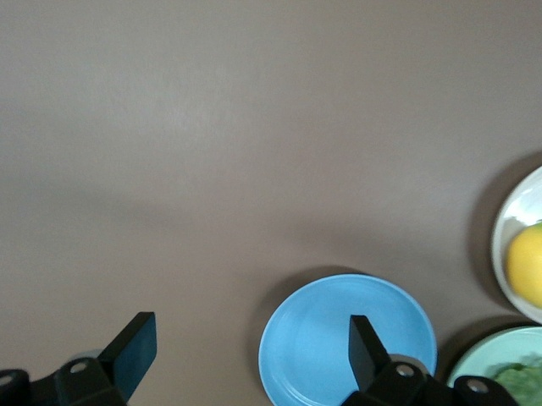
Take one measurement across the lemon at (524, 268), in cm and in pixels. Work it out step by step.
Physical size ≈ 7.3 cm
Opposite edges: (524, 229), (524, 298)
Apparent size = 298 - 229 = 69 px
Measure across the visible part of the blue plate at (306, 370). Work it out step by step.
Physical size ≈ 19.4 cm
Opposite edges: (259, 366), (423, 310)
Apparent size = √((423 - 259)² + (366 - 310)²) = 173 px
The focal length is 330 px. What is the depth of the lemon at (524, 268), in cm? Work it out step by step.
Distance = focal length × physical size / apparent size = 330 × 7.3 / 69 = 34.9 cm
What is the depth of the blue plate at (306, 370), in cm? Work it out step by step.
Distance = focal length × physical size / apparent size = 330 × 19.4 / 173 = 37.0 cm
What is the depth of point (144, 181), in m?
0.365
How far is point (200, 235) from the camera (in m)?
0.374
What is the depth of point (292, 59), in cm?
34.8
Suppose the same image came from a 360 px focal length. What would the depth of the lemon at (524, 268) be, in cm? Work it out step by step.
Distance = focal length × physical size / apparent size = 360 × 7.3 / 69 = 38.1 cm
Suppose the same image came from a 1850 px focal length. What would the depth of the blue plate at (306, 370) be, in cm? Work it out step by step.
Distance = focal length × physical size / apparent size = 1850 × 19.4 / 173 = 207.5 cm
